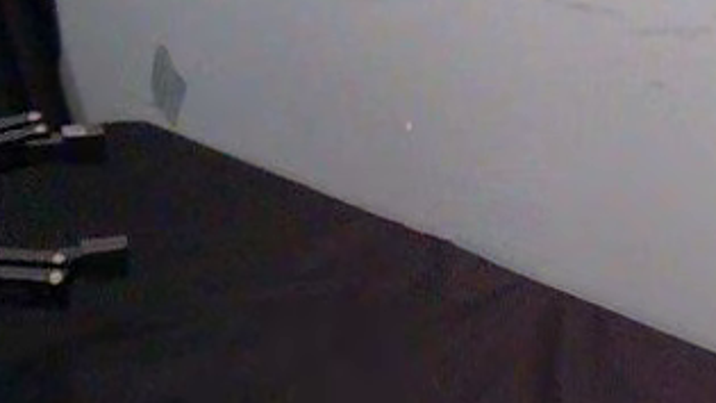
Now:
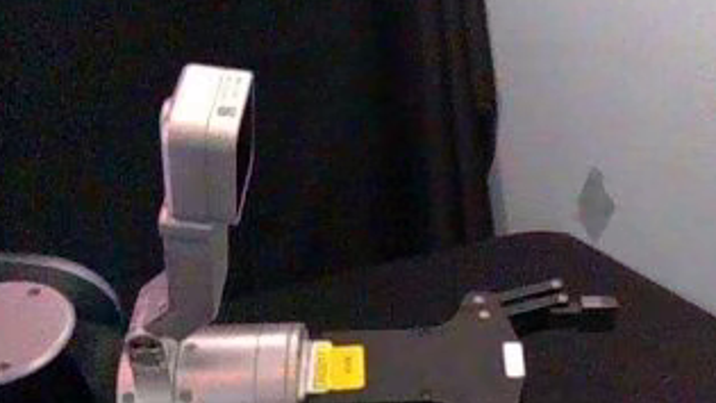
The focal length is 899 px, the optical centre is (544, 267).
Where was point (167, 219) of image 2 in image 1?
out of view
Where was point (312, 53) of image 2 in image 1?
out of view
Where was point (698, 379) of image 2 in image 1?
[264, 233]
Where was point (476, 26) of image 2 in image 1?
out of view
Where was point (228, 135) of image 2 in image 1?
out of view
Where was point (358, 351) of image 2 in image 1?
out of view
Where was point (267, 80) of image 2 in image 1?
out of view
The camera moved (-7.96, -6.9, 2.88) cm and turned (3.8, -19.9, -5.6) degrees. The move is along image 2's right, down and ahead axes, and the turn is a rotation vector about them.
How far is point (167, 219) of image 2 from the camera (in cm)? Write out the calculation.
Same point in image 1: out of view, so can't triangulate
Estimated depth ≈ 30.4 cm
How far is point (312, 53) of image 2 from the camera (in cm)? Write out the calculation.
Same point in image 1: out of view, so can't triangulate
Estimated depth ≈ 95.4 cm
